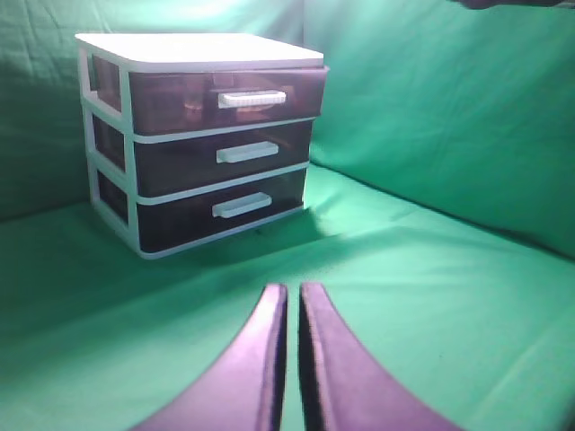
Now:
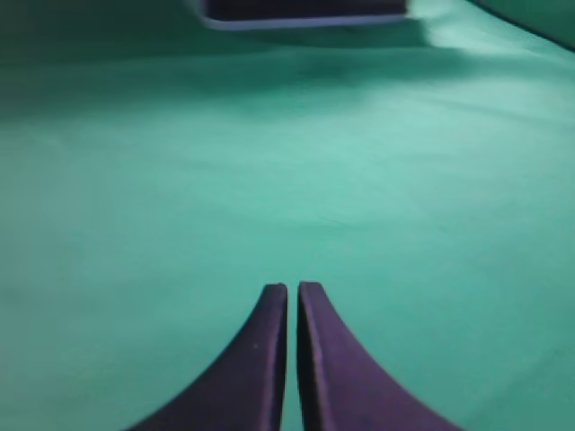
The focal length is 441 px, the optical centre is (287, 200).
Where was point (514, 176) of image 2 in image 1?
[389, 349]
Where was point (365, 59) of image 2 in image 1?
[271, 261]
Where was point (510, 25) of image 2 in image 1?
[382, 195]
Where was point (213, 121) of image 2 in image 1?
[157, 359]
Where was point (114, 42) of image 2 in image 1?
[70, 299]
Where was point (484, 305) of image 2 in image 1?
out of view
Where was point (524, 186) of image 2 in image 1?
[397, 357]
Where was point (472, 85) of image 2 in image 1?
[354, 266]
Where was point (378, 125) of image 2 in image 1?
hidden
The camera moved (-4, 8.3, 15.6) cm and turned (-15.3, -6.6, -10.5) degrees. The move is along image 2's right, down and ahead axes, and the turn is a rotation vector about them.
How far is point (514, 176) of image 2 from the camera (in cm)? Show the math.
In image 1: (389, 349)
Lens distortion: small
Without the rotation = (389, 349) rotated by (15.3, 6.6, 10.5) degrees = (419, 249)
Shift in x = 419 - 514 = -95 px
Pixels from centre = 419 - 287 = 132 px
Depth = (focal length * move right - pixels from centre * move ahead) / shift = (441 * (-4) - 132 * 15.6) / (-95) = (-1764 - 2059.2) / (-95) = -3823.2 / (-95) = 40.2 cm
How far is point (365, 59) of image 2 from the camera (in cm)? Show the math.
In image 1: (271, 261)
Lens distortion: small
Without the rotation = (271, 261) rotated by (15.3, 6.6, 10.5) degrees = (322, 144)
Shift in y = 144 - 59 = 85 px
Pixels from centre = 144 - 200 = -56 px
Depth = (focal length * move down - pixels from centre * move ahead) / shift = (441 * 8.3 - (-56) * 15.6) / 85 = (3660.3 - (-873.6)) / 85 = 4533.9 / 85 = 53.3 cm
